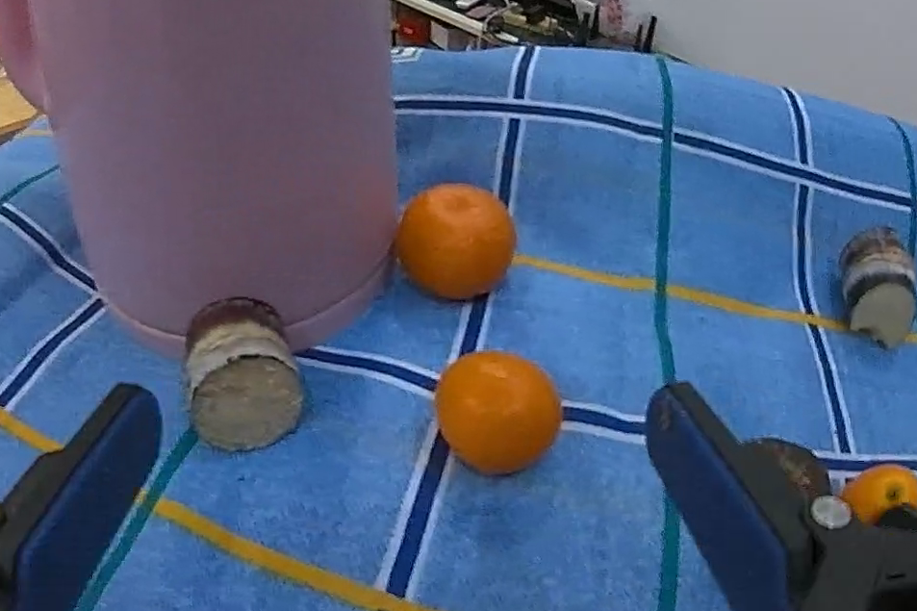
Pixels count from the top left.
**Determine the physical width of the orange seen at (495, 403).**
roughly 0.036 m

